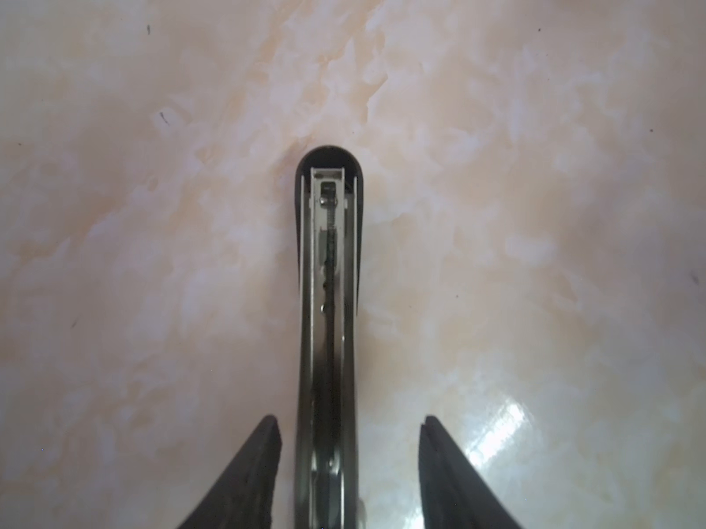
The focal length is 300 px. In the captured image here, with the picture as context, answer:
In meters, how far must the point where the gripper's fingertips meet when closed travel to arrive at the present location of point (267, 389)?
0.05

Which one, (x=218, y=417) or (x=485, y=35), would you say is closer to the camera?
(x=218, y=417)

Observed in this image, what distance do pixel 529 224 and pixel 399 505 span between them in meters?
0.13

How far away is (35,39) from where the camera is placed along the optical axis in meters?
0.15

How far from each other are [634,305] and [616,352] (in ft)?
0.08

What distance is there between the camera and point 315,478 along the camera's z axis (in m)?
0.10

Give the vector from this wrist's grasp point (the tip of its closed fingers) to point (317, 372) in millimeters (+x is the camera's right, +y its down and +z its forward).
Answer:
(-11, -14, 14)

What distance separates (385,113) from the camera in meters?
0.15

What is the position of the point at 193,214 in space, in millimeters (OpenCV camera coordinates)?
(-77, -22, 141)

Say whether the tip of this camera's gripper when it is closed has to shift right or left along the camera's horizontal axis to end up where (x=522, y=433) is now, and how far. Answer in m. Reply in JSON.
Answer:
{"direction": "right", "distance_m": 0.078}

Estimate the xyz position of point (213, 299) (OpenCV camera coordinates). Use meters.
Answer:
(-0.065, 0.015, 0.137)

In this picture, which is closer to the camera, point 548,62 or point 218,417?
point 218,417

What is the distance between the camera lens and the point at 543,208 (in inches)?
5.81

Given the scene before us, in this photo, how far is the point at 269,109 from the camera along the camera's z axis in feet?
0.49

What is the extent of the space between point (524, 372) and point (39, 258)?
0.23 meters

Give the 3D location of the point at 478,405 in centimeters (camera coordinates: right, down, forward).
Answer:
(5.6, 5.9, 13.5)

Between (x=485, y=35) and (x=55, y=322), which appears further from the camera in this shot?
(x=485, y=35)

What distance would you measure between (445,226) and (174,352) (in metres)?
0.14

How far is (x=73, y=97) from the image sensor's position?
14.7cm

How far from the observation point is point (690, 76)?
0.16 metres

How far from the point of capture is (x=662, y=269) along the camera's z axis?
14.6 centimetres

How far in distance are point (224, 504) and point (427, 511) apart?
0.190ft

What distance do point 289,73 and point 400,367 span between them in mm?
148

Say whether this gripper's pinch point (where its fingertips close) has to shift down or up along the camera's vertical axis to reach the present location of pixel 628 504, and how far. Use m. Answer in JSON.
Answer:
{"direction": "down", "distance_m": 0.047}

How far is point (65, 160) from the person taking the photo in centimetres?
14.2
